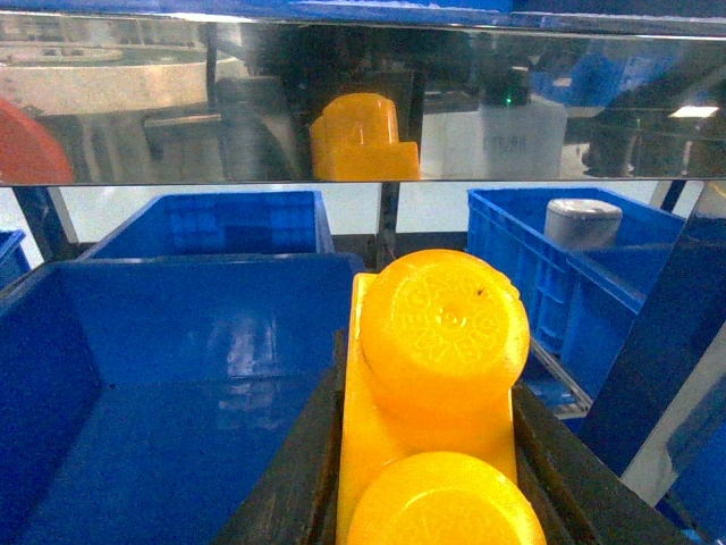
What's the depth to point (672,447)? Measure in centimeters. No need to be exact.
23 cm

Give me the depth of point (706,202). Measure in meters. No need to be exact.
0.18 m

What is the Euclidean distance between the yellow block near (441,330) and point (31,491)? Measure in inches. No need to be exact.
20 in

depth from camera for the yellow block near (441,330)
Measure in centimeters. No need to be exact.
7 cm

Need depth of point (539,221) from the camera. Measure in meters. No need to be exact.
1.03 m

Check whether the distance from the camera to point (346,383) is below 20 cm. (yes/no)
yes

